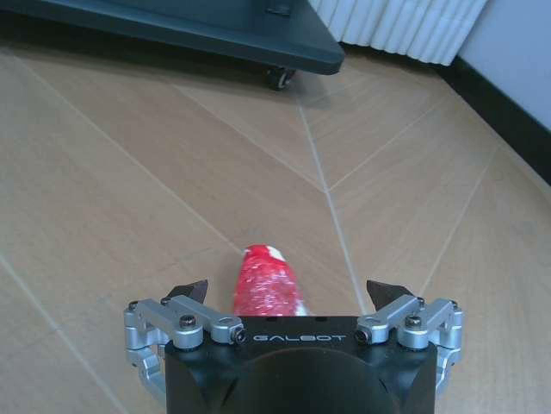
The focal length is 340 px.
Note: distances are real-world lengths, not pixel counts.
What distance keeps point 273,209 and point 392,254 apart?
0.14 meters

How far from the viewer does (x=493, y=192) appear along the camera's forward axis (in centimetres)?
53.8

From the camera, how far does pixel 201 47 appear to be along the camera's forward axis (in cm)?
46.1

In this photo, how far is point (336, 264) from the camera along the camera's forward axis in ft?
1.11

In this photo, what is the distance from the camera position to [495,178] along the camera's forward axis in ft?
1.89

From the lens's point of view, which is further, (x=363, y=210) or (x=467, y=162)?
(x=467, y=162)

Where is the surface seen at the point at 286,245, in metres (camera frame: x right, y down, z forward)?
(0.013, 0.034, 0.339)

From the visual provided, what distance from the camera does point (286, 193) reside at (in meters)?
0.40

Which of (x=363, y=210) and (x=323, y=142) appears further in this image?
(x=323, y=142)

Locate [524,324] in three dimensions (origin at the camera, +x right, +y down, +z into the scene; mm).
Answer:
(264, 118, 353)

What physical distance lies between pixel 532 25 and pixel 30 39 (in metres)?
0.93

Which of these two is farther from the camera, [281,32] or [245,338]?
[281,32]

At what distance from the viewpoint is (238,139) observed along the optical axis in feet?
1.47

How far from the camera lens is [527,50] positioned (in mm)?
716

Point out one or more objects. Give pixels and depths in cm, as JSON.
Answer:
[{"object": "garbage", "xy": [268, 283], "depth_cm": 24.6}, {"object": "floor", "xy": [130, 163], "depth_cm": 35.9}]

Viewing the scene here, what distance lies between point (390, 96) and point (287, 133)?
34.1 centimetres

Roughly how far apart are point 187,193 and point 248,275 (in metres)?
0.14

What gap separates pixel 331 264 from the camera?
338mm
